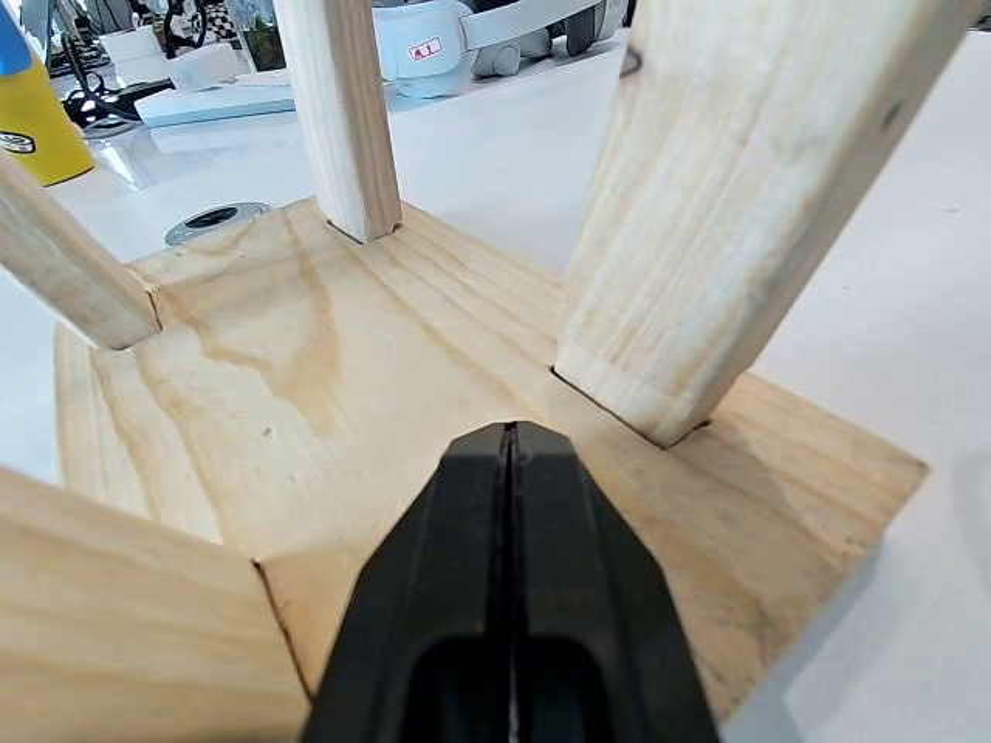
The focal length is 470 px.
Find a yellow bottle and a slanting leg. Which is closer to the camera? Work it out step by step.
Yellow bottle: at (39, 135), depth ≈ 41.7 cm
Slanting leg: at (762, 115), depth ≈ 7.6 cm
Depths: 7.6 < 41.7
Closer: slanting leg
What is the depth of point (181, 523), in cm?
10.8
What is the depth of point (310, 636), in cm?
8.9
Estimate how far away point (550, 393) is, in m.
0.125
